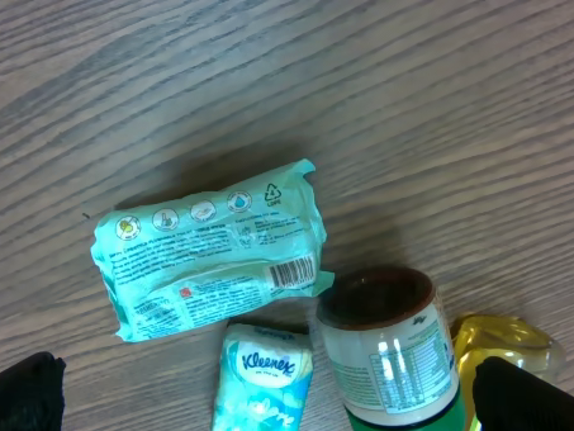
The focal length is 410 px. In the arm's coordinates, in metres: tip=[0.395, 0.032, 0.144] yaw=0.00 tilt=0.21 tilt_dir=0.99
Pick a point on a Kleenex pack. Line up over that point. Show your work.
Kleenex pack: at (264, 385)
Where the gripper would land: (252, 232)
Gap right in the picture ≈ 0.005 m
Gap up in the picture ≈ -0.090 m
Picture right, in the arm's axes = (cos(yaw), sin(yaw)) = (cos(0.00), sin(0.00)) = (1.000, 0.000)
Picture up, in the arm's axes = (-sin(yaw), cos(yaw)) = (0.000, 1.000)
Move = gap right * picture right + gap up * picture up = 0.005 * (1.000, 0.000) + (-0.090) * (0.000, 1.000) = (0.005, -0.090) m
Target = tip + move = (0.395, 0.032) + (0.005, -0.090) = (0.400, -0.058) m
Distance to move = sqrt(0.005^2 + (-0.090)^2) = 0.090 m
Lined up to begin with (within 0.02 m)? 0.090 >= 0.02, so no
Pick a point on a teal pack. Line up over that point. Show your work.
Teal pack: at (209, 265)
Where the gripper would land: (252, 232)
Gap right in the picture ≈ -0.023 m
Gap up in the picture ≈ -0.018 m
Picture right, in the arm's axes = (cos(yaw), sin(yaw)) = (cos(0.00), sin(0.00)) = (1.000, 0.000)
Picture up, in the arm's axes = (-sin(yaw), cos(yaw)) = (0.000, 1.000)
Move = gap right * picture right + gap up * picture up = -0.023 * (1.000, 0.000) + (-0.018) * (0.000, 1.000) = (-0.023, -0.018) m
Target = tip + move = (0.395, 0.032) + (-0.023, -0.018) = (0.372, 0.014) m
Distance to move = sqrt((-0.023)^2 + (-0.018)^2) = 0.029 m
Lined up to begin with (within 0.02 m)? 0.029 >= 0.02, so no
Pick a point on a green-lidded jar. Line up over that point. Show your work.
Green-lidded jar: at (387, 361)
Where the gripper would land: (252, 232)
Gap right in the picture ≈ 0.061 m
Gap up in the picture ≈ -0.054 m
Picture right, in the arm's axes = (cos(yaw), sin(yaw)) = (cos(0.00), sin(0.00)) = (1.000, 0.000)
Picture up, in the arm's axes = (-sin(yaw), cos(yaw)) = (0.000, 1.000)
Move = gap right * picture right + gap up * picture up = 0.061 * (1.000, 0.000) + (-0.054) * (0.000, 1.000) = (0.061, -0.054) m
Target = tip + move = (0.395, 0.032) + (0.061, -0.054) = (0.456, -0.022) m
Distance to move = sqrt(0.061^2 + (-0.054)^2) = 0.081 m
Lined up to begin with (within 0.02 m)? 0.081 >= 0.02, so no
